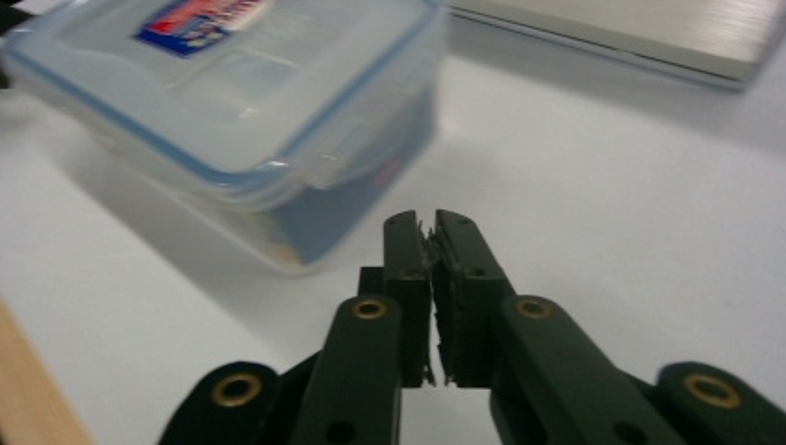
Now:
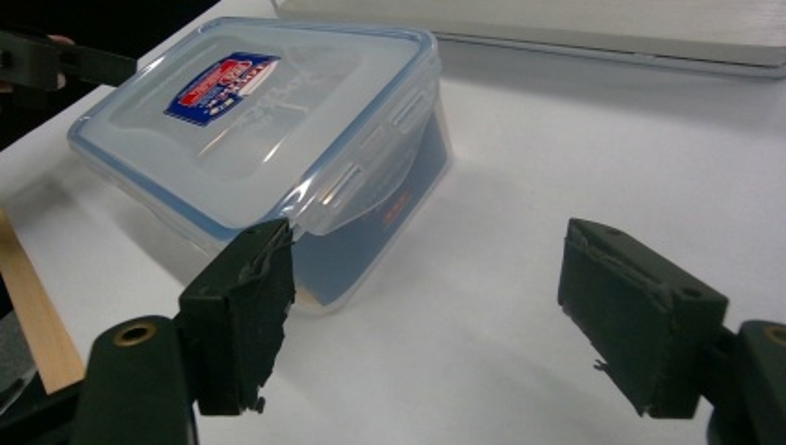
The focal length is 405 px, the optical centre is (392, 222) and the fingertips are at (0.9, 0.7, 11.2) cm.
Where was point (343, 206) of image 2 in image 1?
[343, 162]
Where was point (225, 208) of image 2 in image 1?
[212, 151]
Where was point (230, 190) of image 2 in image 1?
[218, 131]
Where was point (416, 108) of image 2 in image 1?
[421, 70]
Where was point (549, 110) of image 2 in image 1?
[535, 93]
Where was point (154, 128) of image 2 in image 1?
[119, 54]
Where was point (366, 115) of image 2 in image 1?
[374, 69]
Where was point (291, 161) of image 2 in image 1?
[289, 108]
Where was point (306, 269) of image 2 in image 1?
[296, 225]
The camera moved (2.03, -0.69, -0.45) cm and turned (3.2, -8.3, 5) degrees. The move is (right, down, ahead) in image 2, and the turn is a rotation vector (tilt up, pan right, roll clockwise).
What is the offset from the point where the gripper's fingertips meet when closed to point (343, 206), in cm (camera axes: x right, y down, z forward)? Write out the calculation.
Same point in image 1: (343, 162)
Lens distortion: small
Corrected for the turn = (343, 162) rotated by (-3.2, 8.3, -5) degrees = (398, 187)
Disparity in x = 398 - 343 = 55 px
Pixels from centre = 398 - 392 = 6 px
Depth = (focal length * move right - pixels from centre * move ahead) / disparity = (405 * 2.03 - 6 * (-0.45)) / 55 = (822.15 - (-2.7)) / 55 = 824.85 / 55 = 15.0 cm
Right of the camera = (x - centre x) * depth / focal length = (343 - 392) * 15.0 / 405 = -1.8 cm
Down from the camera = (y - centre y) * depth / focal length = (206 - 222) * 15.0 / 405 = -0.6 cm
Offset = (right, down, depth) - fingertips = (-1.8, -0.6, 15.0) - (0.9, 0.7, 11.2) = (-2.7, -1.3, 3.8) cm
Would closing now pinch that exact spot? no
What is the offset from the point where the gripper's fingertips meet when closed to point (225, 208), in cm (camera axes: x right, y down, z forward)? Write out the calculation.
Same point in image 1: (212, 151)
Lens distortion: small
Corrected for the turn = (212, 151) rotated by (-3.2, 8.3, -5) degrees = (275, 190)
Disparity in x = 275 - 225 = 50 px
Pixels from centre = 275 - 392 = -117 px
Depth = (focal length * move right - pixels from centre * move ahead) / disparity = (405 * 2.03 - (-117) * (-0.45)) / 50 = (822.15 - 52.65) / 50 = 769.5 / 50 = 15.4 cm
Right of the camera = (x - centre x) * depth / focal length = (225 - 392) * 15.4 / 405 = -6.4 cm
Down from the camera = (y - centre y) * depth / focal length = (208 - 222) * 15.4 / 405 = -0.5 cm
Offset = (right, down, depth) - fingertips = (-6.4, -0.5, 15.4) - (0.9, 0.7, 11.2) = (-7.3, -1.2, 4.2) cm
Would closing now pinch that exact spot? no
